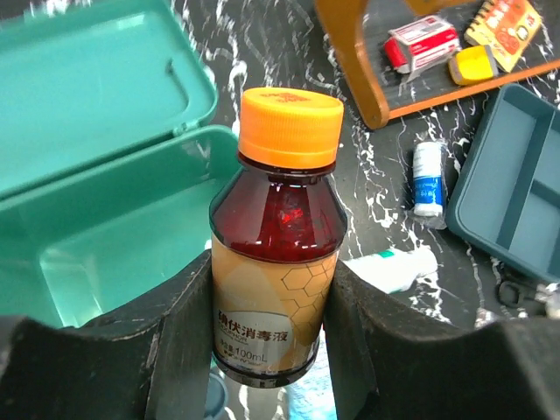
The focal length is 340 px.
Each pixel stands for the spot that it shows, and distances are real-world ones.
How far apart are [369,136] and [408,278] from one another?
0.17m

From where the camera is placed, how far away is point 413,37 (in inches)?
15.88

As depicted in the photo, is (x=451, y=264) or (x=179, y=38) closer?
(x=179, y=38)

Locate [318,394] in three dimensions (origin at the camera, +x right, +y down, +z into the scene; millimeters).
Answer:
(44, 177, 331)

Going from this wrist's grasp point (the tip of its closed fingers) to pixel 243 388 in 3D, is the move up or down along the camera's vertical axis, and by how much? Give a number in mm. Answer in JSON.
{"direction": "down", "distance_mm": 157}

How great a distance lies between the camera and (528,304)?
0.40m

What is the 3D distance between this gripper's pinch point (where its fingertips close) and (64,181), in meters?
0.18

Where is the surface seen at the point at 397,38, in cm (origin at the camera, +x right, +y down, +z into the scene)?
(14.7, -20.6, 40.3)

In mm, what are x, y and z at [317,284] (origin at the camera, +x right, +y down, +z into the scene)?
(14, 23, 108)

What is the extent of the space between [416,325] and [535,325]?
0.04 meters

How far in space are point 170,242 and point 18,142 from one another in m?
0.15

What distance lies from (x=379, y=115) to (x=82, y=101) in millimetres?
295

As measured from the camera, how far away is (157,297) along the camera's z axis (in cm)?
9.0

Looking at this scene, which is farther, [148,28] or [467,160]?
[467,160]

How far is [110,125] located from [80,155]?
0.127 feet

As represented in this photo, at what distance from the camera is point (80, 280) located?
333mm

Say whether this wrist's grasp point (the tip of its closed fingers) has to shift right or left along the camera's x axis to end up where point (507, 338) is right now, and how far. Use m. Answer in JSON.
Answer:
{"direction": "right", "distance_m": 0.024}

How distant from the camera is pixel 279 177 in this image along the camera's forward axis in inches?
3.77

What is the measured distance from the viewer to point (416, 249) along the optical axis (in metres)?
0.39

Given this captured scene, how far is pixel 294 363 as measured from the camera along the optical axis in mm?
121

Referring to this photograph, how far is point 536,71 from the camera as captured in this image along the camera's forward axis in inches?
16.94

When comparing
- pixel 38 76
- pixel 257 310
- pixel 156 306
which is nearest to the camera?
pixel 156 306

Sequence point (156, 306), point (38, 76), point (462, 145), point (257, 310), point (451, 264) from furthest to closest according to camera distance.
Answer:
point (462, 145) → point (451, 264) → point (38, 76) → point (257, 310) → point (156, 306)

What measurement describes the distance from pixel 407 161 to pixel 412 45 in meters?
0.14

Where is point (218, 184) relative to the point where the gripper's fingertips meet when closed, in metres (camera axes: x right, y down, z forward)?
(-0.058, -0.049, 0.220)

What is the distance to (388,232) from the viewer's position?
15.47 inches
